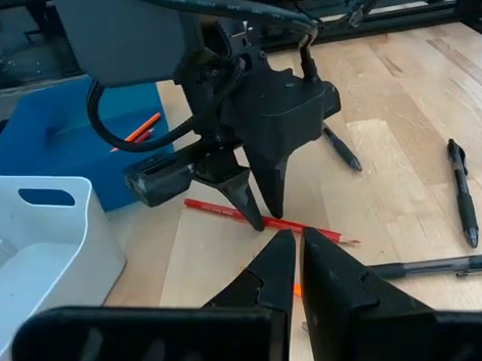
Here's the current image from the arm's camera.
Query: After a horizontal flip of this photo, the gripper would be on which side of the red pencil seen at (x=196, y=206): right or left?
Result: left
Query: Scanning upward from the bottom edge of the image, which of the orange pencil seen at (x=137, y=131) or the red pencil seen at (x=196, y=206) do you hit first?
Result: the red pencil
